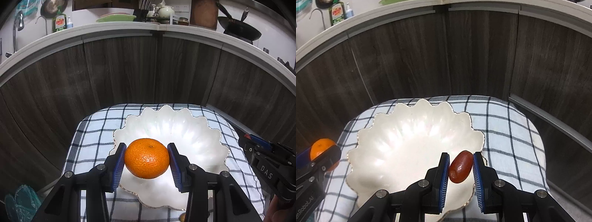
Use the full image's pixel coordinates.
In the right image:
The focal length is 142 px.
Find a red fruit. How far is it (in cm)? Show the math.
Location: (460, 169)
Edges: (452, 161), (470, 173)
Size in the image = √((470 - 452)² + (173 - 161)²) = 22 px
Physical size ≈ 1.7 cm
Distance = focal length · physical size / size in the image = 142 · 1.7 / 22 = 11.0 cm
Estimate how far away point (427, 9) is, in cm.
47.5
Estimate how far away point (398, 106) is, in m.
0.329
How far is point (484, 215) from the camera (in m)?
0.204
